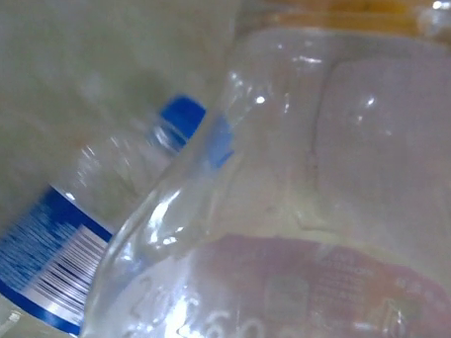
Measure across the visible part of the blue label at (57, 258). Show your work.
True span ≈ 4.1 cm
Endpoints: (19, 307), (90, 218)
Apparent span = sqrt((90 - 19)^2 + (307 - 218)^2) = 114 px
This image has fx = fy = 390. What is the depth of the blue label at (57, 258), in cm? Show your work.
Distance = focal length * true span / apparent span = 390 * 4.1 / 114 = 14.0 cm
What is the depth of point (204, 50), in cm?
21.5
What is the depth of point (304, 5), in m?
0.237
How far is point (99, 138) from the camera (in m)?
0.199
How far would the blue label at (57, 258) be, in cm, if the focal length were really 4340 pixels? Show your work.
Distance = focal length * true span / apparent span = 4340 * 4.1 / 114 = 156.1 cm
